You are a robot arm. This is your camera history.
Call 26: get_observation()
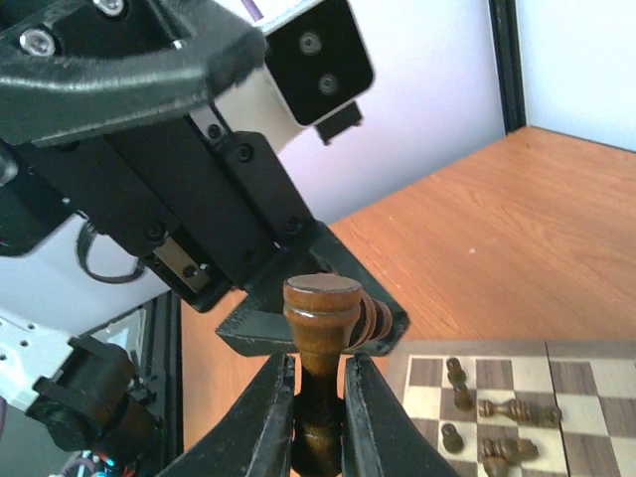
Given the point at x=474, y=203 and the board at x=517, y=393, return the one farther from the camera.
The point at x=474, y=203.

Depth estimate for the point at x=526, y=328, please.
15.4 in.

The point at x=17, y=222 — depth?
4.9 in.

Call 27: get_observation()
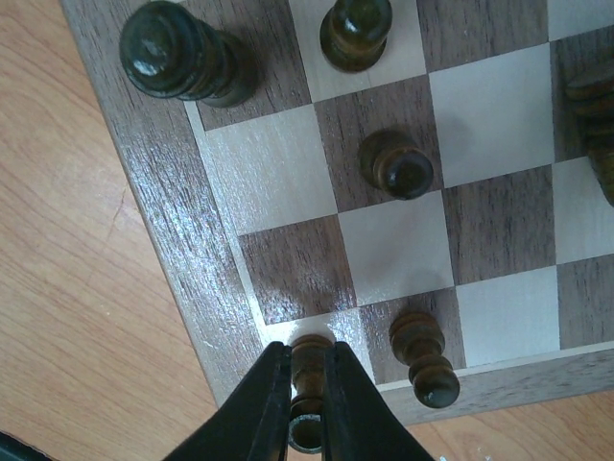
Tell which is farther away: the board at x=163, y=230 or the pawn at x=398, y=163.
The board.

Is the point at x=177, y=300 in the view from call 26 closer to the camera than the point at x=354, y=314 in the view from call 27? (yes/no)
No.

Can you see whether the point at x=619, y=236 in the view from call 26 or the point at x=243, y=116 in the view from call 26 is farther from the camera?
The point at x=619, y=236 in the view from call 26.

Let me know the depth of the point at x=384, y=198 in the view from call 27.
4.1 in.

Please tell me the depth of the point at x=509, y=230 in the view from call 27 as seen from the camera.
4.2 in.

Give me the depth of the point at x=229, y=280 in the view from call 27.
4.5 in.

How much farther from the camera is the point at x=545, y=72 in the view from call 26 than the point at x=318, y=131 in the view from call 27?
22.0 in.

